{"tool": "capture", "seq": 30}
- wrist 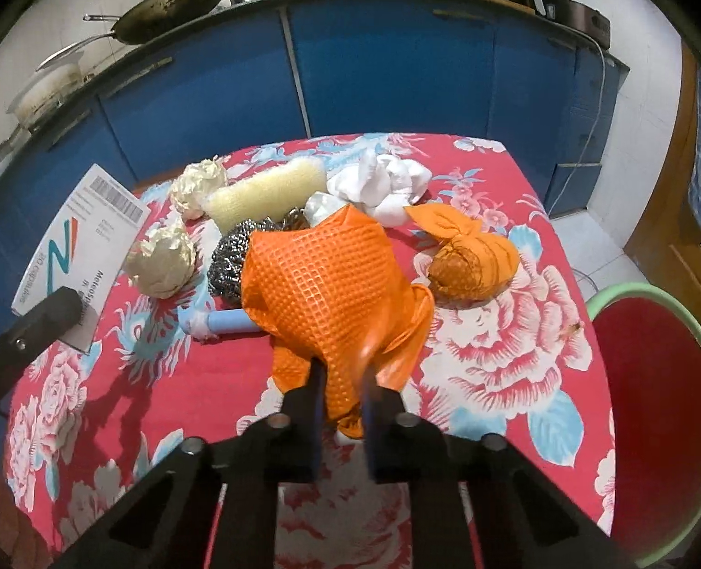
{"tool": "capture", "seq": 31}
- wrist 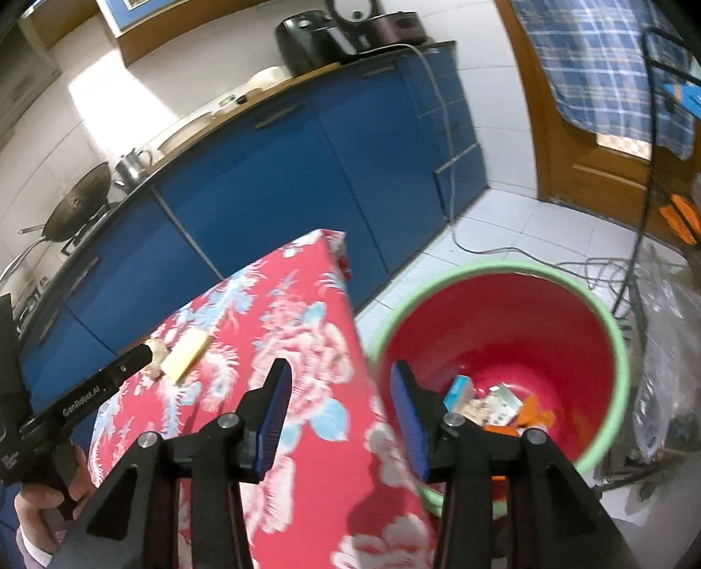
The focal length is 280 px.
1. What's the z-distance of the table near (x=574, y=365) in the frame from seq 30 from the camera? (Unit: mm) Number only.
111
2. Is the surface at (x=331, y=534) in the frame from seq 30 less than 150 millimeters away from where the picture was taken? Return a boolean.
true
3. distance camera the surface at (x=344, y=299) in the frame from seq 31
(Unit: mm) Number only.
312
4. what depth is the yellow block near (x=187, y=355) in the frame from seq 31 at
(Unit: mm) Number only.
331
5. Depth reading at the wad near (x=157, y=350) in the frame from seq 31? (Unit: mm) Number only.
346
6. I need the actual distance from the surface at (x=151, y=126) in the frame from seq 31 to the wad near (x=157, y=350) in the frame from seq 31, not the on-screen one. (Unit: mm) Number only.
972
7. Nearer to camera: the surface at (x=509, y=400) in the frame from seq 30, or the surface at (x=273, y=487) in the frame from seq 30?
surface at (x=273, y=487) in the frame from seq 30
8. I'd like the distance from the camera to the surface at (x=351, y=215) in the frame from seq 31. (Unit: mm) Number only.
880
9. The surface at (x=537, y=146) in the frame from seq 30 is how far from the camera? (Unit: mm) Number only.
676
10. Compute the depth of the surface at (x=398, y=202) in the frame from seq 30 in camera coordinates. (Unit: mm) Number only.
168
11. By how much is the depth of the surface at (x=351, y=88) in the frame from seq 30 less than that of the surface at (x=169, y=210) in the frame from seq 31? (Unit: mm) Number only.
92
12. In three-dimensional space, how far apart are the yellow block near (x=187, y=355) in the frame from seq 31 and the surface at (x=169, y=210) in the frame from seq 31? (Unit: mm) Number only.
415
